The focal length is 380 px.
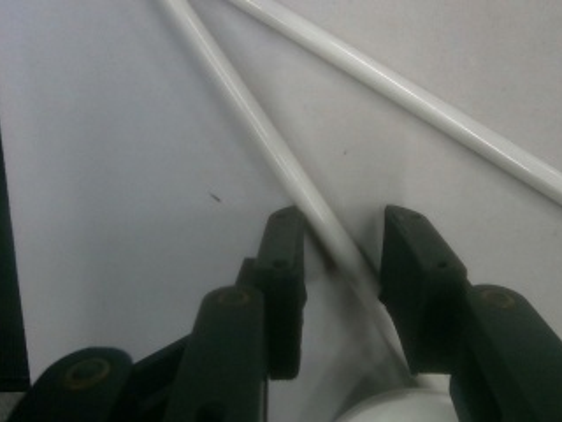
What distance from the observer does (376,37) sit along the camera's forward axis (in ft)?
0.32

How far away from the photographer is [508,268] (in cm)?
10.9

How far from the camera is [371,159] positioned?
105 millimetres

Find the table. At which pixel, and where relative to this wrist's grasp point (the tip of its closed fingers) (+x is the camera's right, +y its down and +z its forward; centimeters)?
[113,130], offset (-6.2, -2.8, -0.6)

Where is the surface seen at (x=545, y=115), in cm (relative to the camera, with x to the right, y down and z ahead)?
(7.4, -2.7, 10.0)

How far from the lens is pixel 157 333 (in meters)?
0.12

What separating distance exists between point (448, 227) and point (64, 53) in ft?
0.37

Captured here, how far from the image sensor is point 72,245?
112mm

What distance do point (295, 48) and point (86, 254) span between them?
8.1cm

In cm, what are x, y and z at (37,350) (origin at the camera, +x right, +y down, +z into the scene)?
(-7.2, 4.2, 11.9)

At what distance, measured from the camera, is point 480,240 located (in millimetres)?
108

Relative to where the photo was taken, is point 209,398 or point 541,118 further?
point 541,118

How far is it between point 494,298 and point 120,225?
9.5cm

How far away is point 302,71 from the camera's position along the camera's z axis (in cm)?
10.1

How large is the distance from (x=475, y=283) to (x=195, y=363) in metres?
0.09

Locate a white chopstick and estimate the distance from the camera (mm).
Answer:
(237, 97), 103 mm

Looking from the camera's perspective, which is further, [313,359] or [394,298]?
[313,359]

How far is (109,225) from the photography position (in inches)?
4.36
